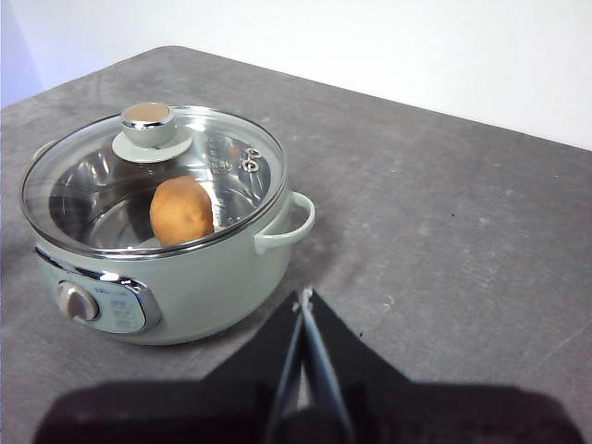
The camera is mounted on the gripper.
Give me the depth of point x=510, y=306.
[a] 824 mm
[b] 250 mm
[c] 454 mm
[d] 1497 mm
c
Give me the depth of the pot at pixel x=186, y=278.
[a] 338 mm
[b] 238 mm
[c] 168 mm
a
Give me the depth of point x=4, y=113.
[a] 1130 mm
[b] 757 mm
b
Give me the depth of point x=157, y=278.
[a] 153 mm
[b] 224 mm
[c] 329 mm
c
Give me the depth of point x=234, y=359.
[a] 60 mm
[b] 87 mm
b
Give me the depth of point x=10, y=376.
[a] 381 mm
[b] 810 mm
a
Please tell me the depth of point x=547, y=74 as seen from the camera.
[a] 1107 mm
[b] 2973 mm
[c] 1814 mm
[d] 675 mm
d
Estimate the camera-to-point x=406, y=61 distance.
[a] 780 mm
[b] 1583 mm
a
